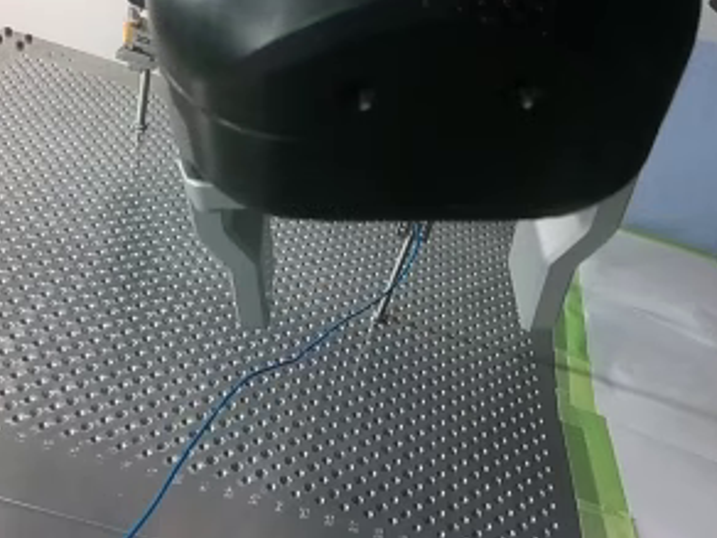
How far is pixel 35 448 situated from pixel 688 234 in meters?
1.057

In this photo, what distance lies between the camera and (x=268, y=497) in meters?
0.569

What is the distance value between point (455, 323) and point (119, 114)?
1.682 ft

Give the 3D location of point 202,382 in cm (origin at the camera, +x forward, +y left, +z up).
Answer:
(64.4, 13.6, -9.8)

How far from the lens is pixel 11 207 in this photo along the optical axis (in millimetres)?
754

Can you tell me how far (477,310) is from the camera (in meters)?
0.845

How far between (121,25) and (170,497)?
47.94 inches

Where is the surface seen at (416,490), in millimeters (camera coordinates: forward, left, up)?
(617, -48, -183)

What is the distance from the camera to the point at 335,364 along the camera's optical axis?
0.709 m

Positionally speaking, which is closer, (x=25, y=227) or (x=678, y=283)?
(x=25, y=227)

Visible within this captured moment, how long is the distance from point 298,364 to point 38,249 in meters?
0.277

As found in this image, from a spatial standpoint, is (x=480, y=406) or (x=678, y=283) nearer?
(x=480, y=406)

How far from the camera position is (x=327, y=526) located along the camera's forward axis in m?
0.564

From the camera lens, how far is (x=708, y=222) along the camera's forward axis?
1247 millimetres

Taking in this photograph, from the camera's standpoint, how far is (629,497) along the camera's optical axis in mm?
686

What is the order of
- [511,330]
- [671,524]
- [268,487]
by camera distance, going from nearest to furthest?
1. [268,487]
2. [671,524]
3. [511,330]

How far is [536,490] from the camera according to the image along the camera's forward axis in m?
0.656
